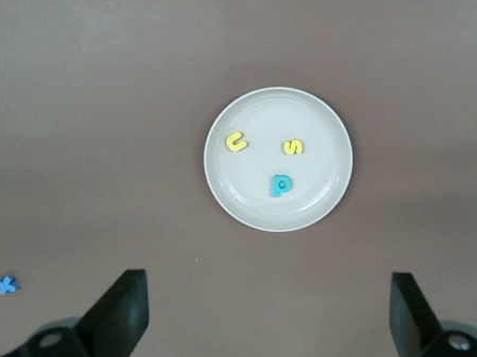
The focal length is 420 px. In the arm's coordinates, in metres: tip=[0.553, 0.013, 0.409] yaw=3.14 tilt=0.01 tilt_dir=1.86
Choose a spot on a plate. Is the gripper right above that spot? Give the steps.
Plate: at (277, 145)
Where the gripper would land: (288, 136)
Error right in the image ≈ -0.014 m
Error up in the image ≈ -0.012 m
Image right, in the arm's axes = (cos(yaw), sin(yaw)) = (cos(3.14), sin(3.14)) = (-1.000, 0.002)
Image up, in the arm's axes = (-sin(yaw), cos(yaw)) = (-0.002, -1.000)
Move = error right × image right + error up × image up = -0.014 × (-1.000, 0.002) + (-0.012) × (-0.002, -1.000) = (0.014, 0.012) m
Goal = tip + move = (0.553, 0.013) + (0.014, 0.012) = (0.567, 0.025) m
Distance to move = √(0.014² + 0.012²) = 0.018 m
Lined up (within 0.02 m)? 0.018 < 0.02, so yes
